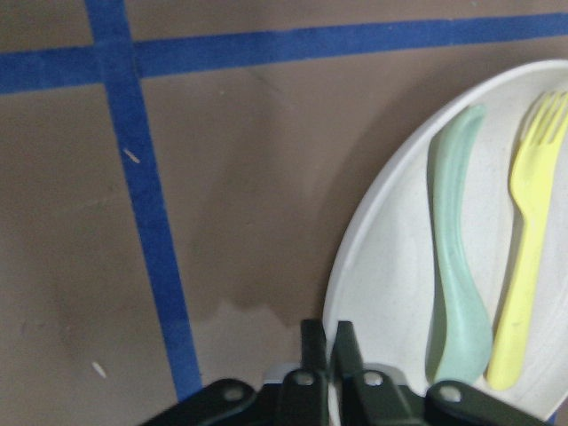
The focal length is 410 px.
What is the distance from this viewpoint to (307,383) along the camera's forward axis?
0.368 ft

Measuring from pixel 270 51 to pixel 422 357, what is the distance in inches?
5.61

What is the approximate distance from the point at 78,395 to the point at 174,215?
7.1 centimetres

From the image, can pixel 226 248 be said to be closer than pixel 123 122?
No

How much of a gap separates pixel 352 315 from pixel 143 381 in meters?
0.083

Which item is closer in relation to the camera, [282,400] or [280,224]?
[282,400]

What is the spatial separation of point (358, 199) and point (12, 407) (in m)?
0.144

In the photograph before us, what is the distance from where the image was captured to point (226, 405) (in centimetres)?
10.2

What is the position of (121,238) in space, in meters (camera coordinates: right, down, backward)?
(-0.054, 0.008, -0.134)

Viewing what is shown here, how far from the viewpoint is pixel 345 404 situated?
0.402 feet

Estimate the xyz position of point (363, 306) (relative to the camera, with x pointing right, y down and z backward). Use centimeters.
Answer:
(3.1, 3.7, -16.4)

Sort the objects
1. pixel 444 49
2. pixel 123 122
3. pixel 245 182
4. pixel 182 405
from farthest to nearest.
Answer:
pixel 444 49 → pixel 245 182 → pixel 123 122 → pixel 182 405

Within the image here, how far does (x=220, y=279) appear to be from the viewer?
6.07 inches

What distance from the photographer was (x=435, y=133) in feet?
0.497

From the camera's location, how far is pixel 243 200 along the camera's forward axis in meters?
0.149

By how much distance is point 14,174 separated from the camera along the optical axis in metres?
0.116

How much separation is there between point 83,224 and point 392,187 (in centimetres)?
10.6

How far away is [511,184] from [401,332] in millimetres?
79

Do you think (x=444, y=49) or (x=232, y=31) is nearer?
(x=232, y=31)

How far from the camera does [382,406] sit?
3.95 inches

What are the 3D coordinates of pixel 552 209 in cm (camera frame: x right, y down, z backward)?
(13.4, -0.2, -20.7)

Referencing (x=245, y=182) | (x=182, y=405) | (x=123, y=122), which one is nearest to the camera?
(x=182, y=405)

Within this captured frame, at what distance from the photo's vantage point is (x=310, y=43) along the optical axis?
144 millimetres
